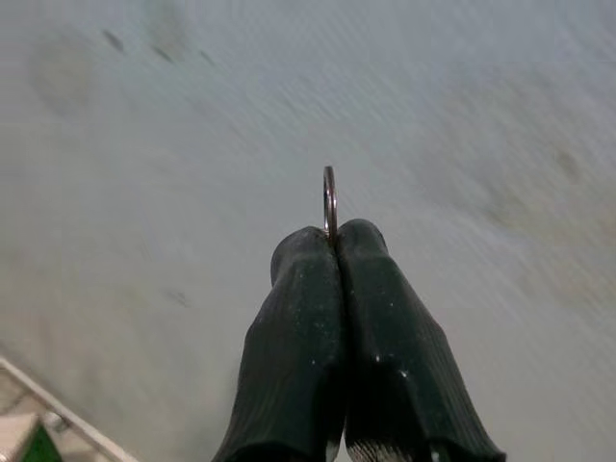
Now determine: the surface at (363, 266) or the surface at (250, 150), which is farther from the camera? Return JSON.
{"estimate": "surface at (250, 150)"}
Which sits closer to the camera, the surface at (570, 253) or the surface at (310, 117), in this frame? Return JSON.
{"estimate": "surface at (570, 253)"}
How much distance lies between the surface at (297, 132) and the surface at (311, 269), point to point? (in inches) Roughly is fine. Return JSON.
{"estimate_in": 4}
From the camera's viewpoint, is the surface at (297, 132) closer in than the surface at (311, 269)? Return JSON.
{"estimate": false}
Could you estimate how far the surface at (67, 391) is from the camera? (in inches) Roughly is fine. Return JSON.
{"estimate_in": 32}
